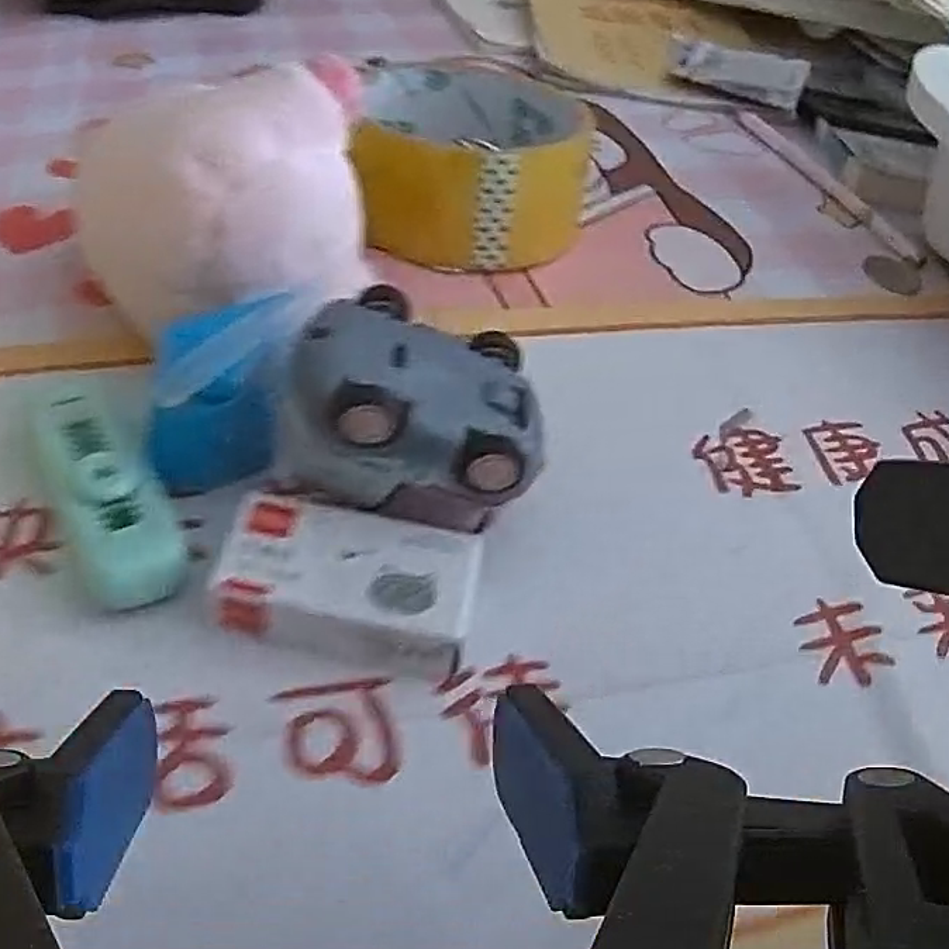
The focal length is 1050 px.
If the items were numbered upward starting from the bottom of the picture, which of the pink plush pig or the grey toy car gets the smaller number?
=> The grey toy car
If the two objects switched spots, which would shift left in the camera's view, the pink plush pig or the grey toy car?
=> The grey toy car
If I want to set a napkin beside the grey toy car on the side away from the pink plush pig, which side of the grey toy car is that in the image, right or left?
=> Right
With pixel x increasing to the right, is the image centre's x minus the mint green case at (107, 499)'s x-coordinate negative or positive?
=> Positive
